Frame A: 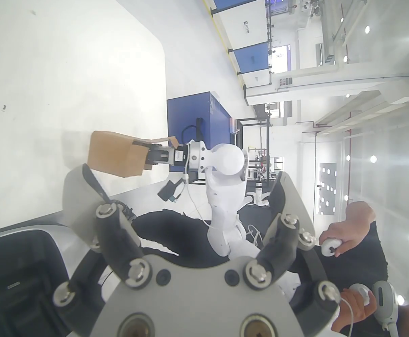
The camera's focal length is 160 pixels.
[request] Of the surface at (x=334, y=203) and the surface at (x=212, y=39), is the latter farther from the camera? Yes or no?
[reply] No.
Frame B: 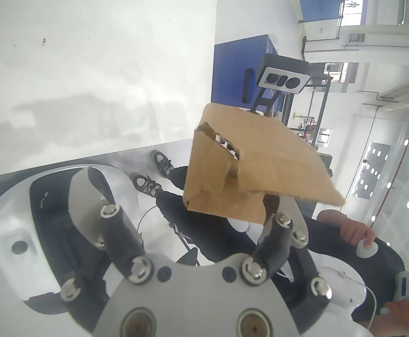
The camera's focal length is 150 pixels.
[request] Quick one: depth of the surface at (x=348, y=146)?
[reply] Approx. 206.0 inches.
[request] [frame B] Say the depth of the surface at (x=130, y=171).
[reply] Approx. 45.9 inches.
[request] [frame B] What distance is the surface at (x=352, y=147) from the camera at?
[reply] Approx. 203.7 inches.
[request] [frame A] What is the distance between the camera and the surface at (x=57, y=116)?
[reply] Approx. 12.9 inches.
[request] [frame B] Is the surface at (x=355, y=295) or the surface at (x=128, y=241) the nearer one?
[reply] The surface at (x=128, y=241).
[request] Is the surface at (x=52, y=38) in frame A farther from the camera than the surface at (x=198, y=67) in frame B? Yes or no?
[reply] No.
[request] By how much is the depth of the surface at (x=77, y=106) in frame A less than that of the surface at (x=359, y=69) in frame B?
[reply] 168.2 inches.
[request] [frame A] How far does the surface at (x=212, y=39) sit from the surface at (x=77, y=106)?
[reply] Approx. 153.4 inches.
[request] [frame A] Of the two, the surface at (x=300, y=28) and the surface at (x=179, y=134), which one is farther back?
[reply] The surface at (x=300, y=28).
